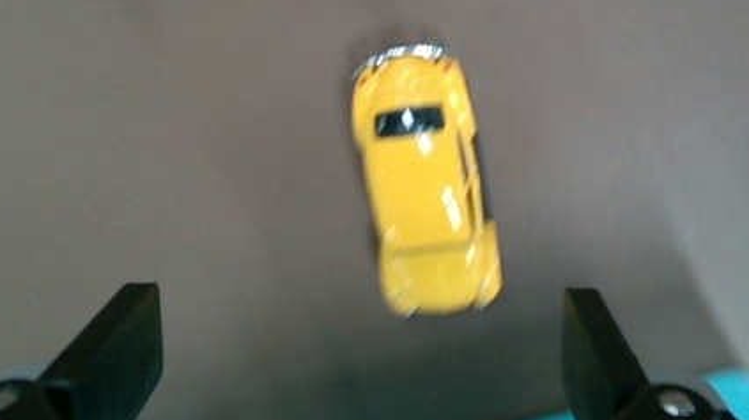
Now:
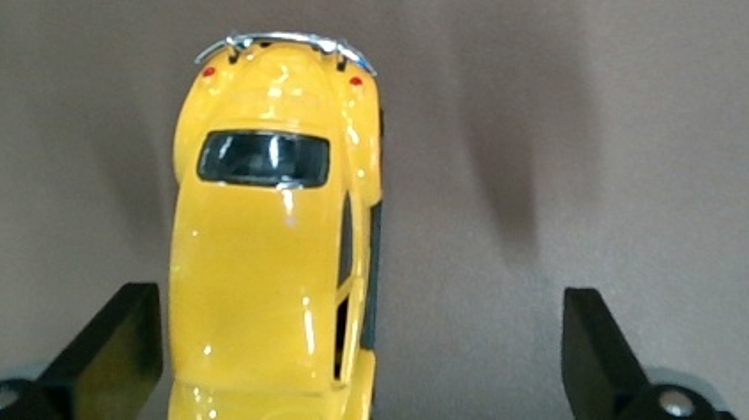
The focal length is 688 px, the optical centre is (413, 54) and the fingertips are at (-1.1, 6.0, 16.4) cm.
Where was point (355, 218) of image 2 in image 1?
[465, 145]
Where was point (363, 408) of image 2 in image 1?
[495, 255]
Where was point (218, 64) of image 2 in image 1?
[367, 75]
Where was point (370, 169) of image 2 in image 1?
[467, 114]
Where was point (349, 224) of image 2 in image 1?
[462, 149]
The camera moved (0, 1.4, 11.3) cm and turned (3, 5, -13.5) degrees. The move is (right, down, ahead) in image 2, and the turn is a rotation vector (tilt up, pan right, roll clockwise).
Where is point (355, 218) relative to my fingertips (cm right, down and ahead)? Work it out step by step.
Match in image 1: (465, 145)
Lens distortion: small
Corrected for the turn = (465, 145) rotated by (-3, -5, 13.5) degrees = (379, 184)
Shift in y = 184 - 218 = -34 px
Pixels from centre = 184 - 54 = 130 px
Depth = (focal length * move down - pixels from centre * move ahead) / shift = (688 * 1.4 - 130 * 11.3) / (-34) = (963.2 - 1469) / (-34) = -505.8 / (-34) = 14.9 cm
Right of the camera = (x - centre x) * depth / focal length = (355 - 413) * 14.9 / 688 = -1.3 cm
Down from the camera = (y - centre y) * depth / focal length = (218 - 54) * 14.9 / 688 = 3.6 cm
Offset = (right, down, depth) - fingertips = (-1.3, 3.6, 14.9) - (-1.1, 6.0, 16.4) = (-0.2, -2.4, -1.5) cm
Between the fingers? no
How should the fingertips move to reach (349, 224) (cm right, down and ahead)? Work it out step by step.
Match in image 1: (462, 149)
Lens distortion: small
Corrected for the turn = (462, 149) rotated by (-3, -5, 13.5) degrees = (375, 187)
Shift in y = 187 - 224 = -37 px
Pixels from centre = 187 - 54 = 133 px
Depth = (focal length * move down - pixels from centre * move ahead) / shift = (688 * 1.4 - 133 * 11.3) / (-37) = (963.2 - 1502.9) / (-37) = -539.7 / (-37) = 14.6 cm
Right of the camera = (x - centre x) * depth / focal length = (349 - 413) * 14.6 / 688 = -1.4 cm
Down from the camera = (y - centre y) * depth / focal length = (224 - 54) * 14.6 / 688 = 3.6 cm
Offset = (right, down, depth) - fingertips = (-1.4, 3.6, 14.6) - (-1.1, 6.0, 16.4) = (-0.3, -2.4, -1.8) cm
Between the fingers? no
